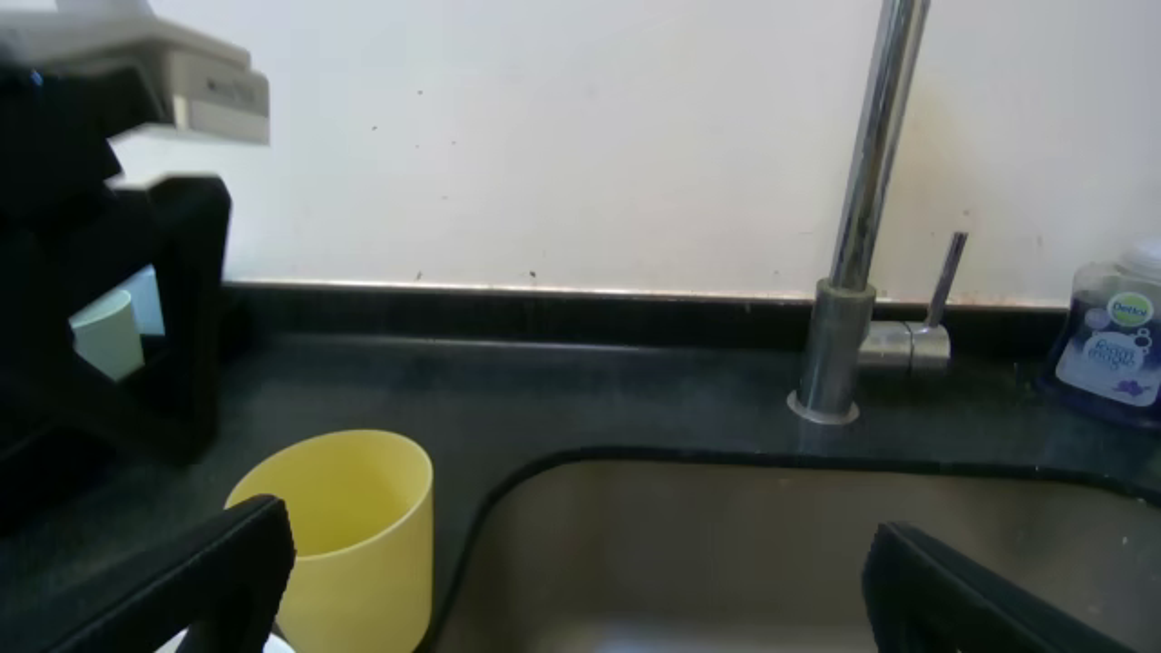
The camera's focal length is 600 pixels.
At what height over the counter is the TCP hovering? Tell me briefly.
The fingertips are 16.8 centimetres off the counter.
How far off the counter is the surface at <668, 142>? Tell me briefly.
The surface at <668, 142> is 16.4 centimetres above the counter.
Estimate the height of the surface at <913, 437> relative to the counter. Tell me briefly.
Measured up from the counter, the surface at <913, 437> is at 0.0 centimetres.
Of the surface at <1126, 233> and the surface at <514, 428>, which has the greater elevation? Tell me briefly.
The one that's higher is the surface at <1126, 233>.
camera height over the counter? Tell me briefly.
The camera is 24.3 centimetres above the counter.
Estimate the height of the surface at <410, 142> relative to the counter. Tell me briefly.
Relative to the counter, the height of the surface at <410, 142> is 16.2 centimetres.
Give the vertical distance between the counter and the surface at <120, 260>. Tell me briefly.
Measured up from the counter, the surface at <120, 260> is at 19.8 centimetres.
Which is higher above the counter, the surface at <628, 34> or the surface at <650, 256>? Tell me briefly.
The one that's higher is the surface at <628, 34>.
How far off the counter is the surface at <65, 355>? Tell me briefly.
Measured up from the counter, the surface at <65, 355> is at 18.4 centimetres.
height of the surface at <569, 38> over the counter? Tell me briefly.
Relative to the counter, the height of the surface at <569, 38> is 23.6 centimetres.
